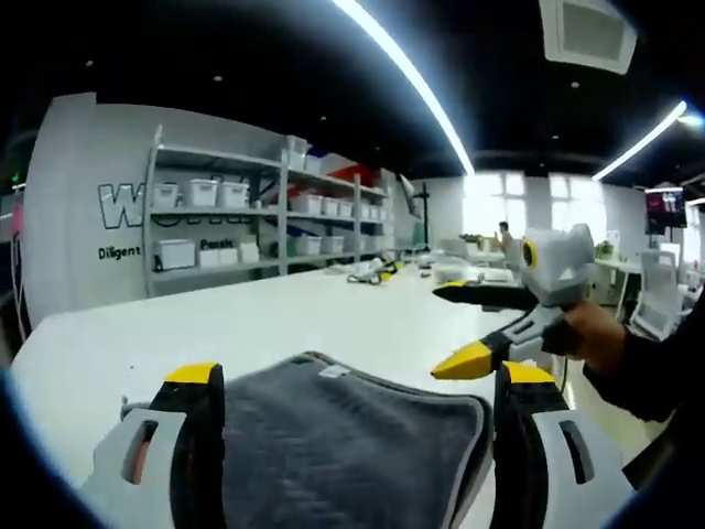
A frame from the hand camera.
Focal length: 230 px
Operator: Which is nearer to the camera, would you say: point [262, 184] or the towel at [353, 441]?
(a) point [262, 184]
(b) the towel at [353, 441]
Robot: (b) the towel at [353, 441]
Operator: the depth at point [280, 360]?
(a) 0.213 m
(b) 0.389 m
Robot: (b) 0.389 m
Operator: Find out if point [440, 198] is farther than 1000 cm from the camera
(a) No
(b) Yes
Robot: (a) No
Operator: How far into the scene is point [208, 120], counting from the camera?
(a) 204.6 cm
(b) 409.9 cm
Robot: (a) 204.6 cm
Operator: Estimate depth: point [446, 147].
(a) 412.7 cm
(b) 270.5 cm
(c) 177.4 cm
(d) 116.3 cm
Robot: (a) 412.7 cm
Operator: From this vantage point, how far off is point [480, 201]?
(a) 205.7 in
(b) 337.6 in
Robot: (a) 205.7 in
